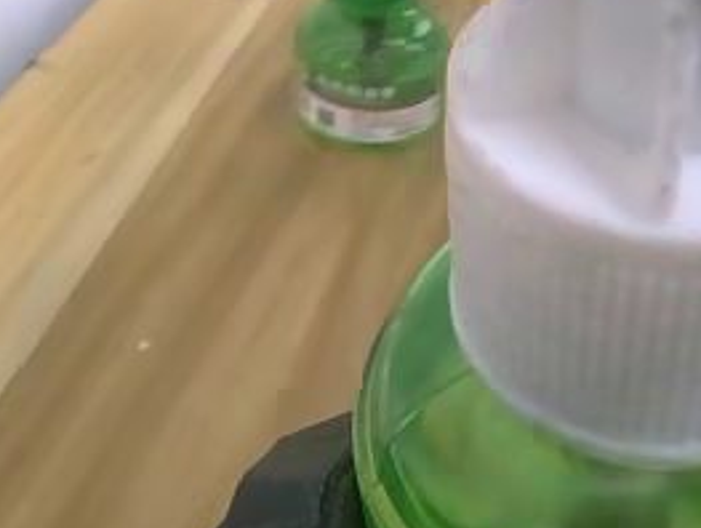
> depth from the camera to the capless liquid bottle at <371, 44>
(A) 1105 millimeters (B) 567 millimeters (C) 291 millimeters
C
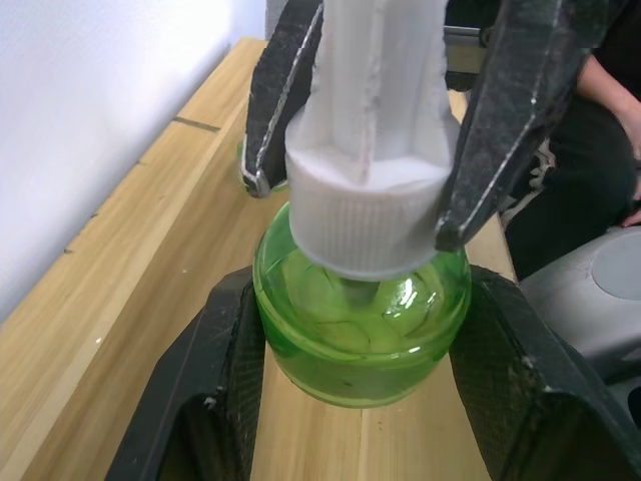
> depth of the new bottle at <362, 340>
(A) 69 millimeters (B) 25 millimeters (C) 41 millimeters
A
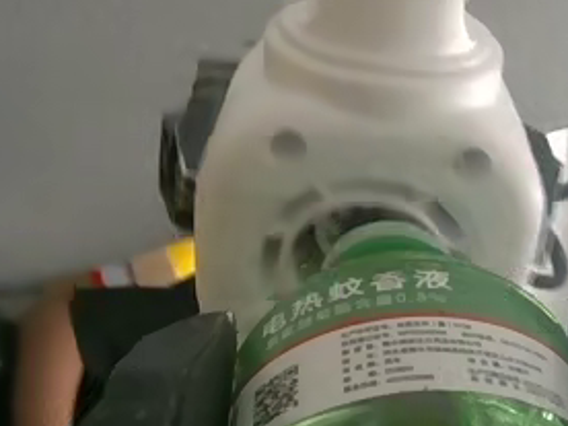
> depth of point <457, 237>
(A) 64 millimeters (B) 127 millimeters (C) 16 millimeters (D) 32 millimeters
B
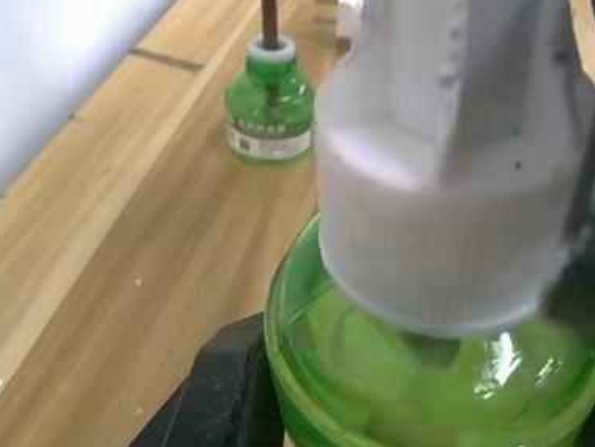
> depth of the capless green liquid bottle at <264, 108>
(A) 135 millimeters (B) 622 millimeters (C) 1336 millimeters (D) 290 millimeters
D
